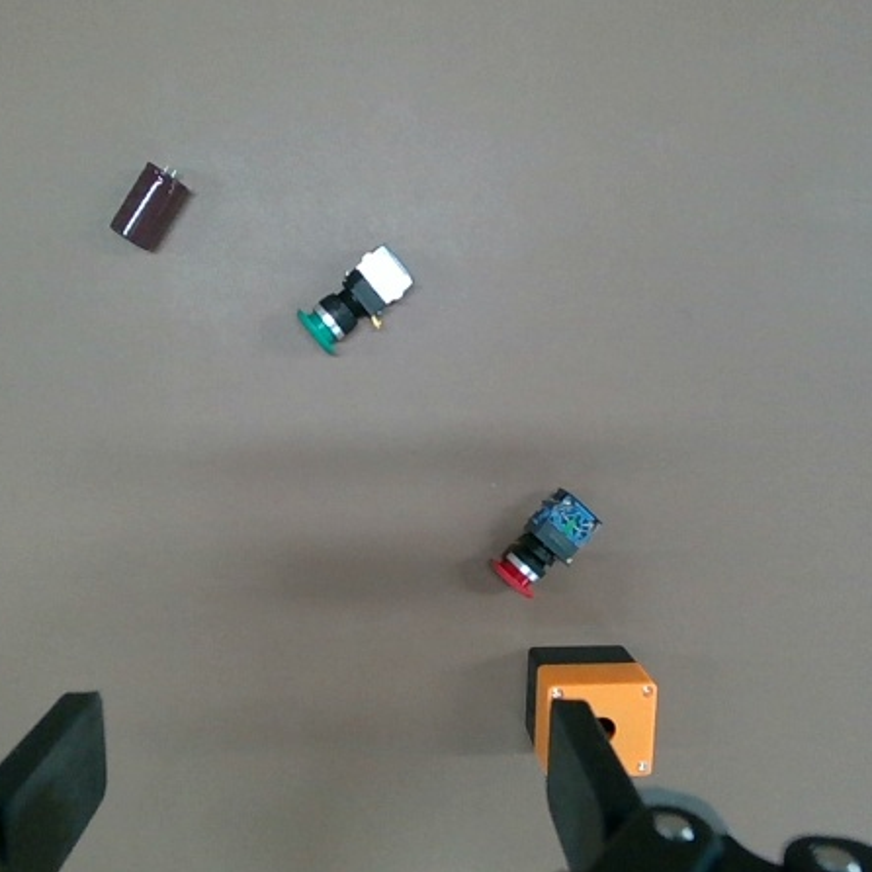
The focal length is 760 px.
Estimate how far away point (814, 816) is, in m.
0.61
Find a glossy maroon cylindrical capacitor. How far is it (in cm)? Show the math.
Position in the image: (157, 196)
Edges: (131, 240), (172, 173)
Span in pixels = √((172 − 131)² + (240 − 173)²) = 79 px
Actual span ≈ 5.1 cm
Distance from the camera = focal length × actual span / span in pixels = 760 × 5.1 / 79 = 49.1 cm
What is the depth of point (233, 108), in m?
0.51
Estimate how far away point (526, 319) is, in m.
0.54
